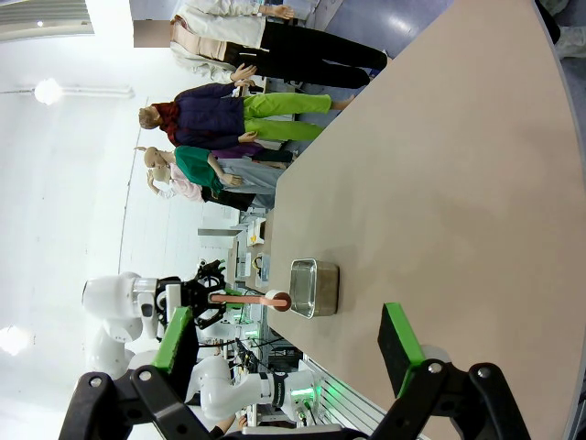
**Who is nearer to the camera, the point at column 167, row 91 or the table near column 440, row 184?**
In the comparison between the point at column 167, row 91 and the table near column 440, row 184, the closer to the camera is the table near column 440, row 184.

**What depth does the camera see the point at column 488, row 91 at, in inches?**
The camera sees the point at column 488, row 91 at a depth of 12.9 inches.

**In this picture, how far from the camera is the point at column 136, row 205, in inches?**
The z-distance from the camera to the point at column 136, row 205 is 159.9 inches.

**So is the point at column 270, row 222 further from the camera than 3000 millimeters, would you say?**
No

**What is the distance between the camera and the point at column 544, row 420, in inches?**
Along the camera's viewing axis, the point at column 544, row 420 is 8.0 inches out.

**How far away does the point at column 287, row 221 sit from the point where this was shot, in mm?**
The point at column 287, row 221 sits 1132 millimeters from the camera.

